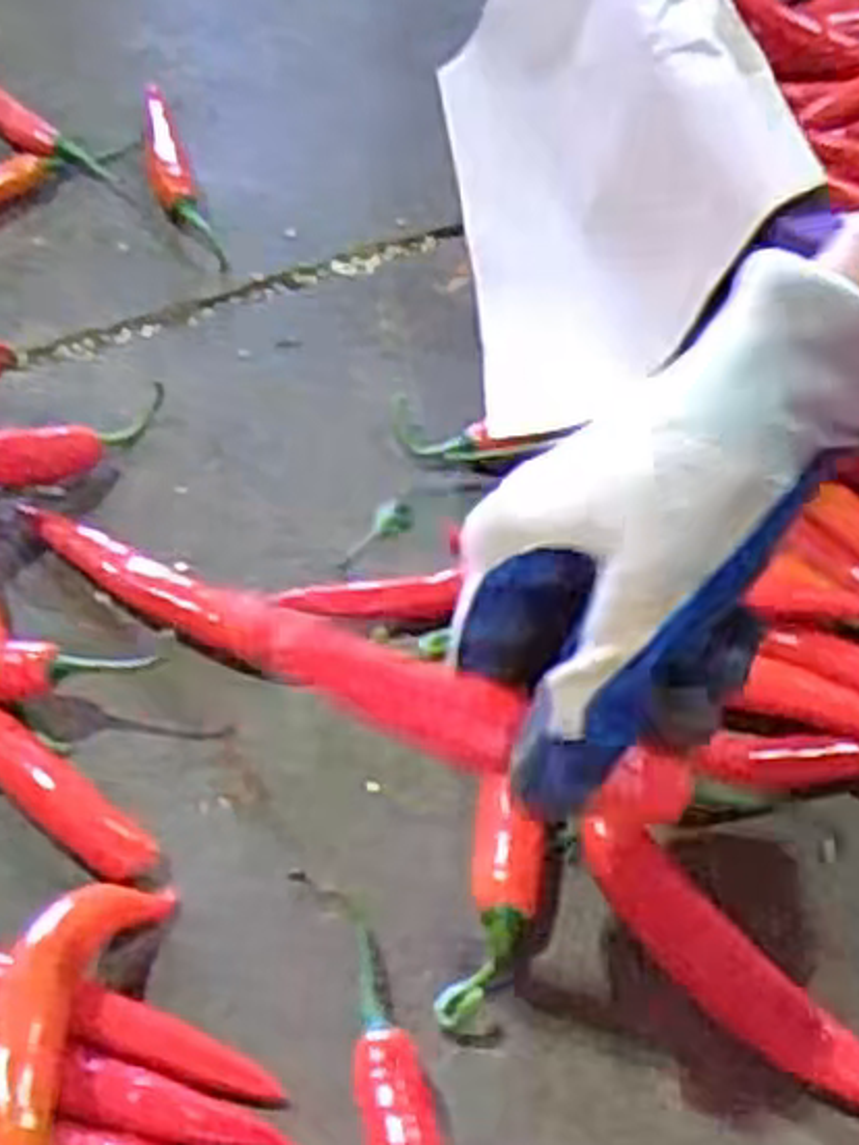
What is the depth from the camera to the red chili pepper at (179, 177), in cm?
68.4
